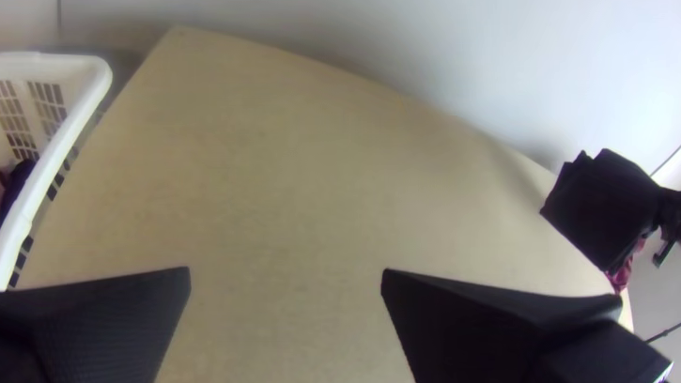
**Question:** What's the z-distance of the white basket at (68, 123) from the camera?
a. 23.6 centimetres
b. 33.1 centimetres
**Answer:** a

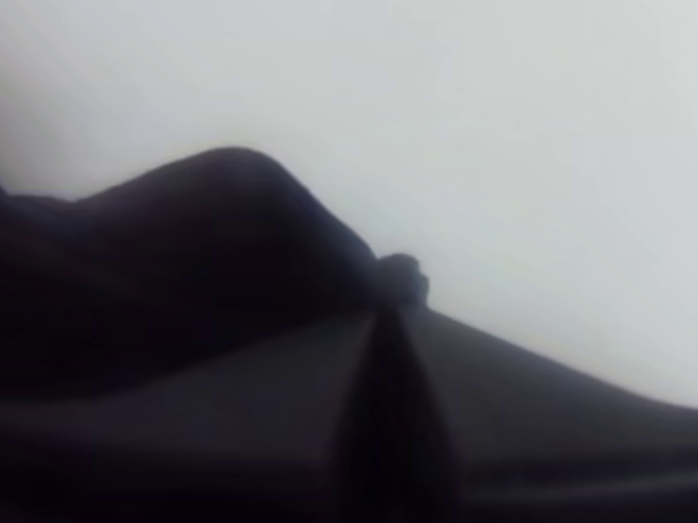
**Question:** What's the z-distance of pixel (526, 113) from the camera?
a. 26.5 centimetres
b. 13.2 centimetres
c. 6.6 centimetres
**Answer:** a

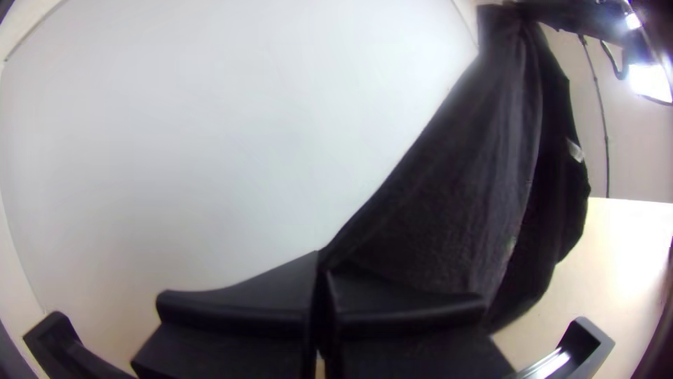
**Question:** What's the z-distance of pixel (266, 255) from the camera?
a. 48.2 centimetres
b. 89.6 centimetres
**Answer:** a

